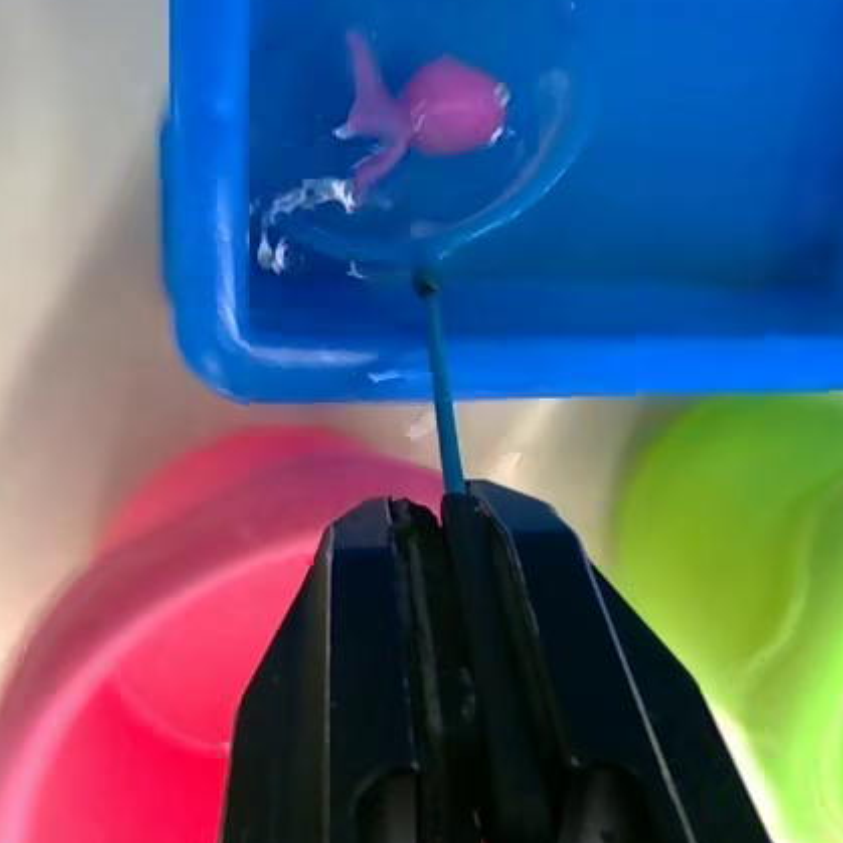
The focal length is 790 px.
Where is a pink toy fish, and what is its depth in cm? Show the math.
Pixel: (451, 107)
Endpoints: (348, 114), (502, 130)
Apparent span = sqrt((502 - 348)^2 + (130 - 114)^2) = 155 px
Physical span: about 3.3 cm
Distance = focal length * physical span / apparent span = 790 * 3.3 / 155 = 16.8 cm
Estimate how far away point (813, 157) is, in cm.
20.8
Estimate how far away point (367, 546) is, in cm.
7.3
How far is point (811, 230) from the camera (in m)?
0.216
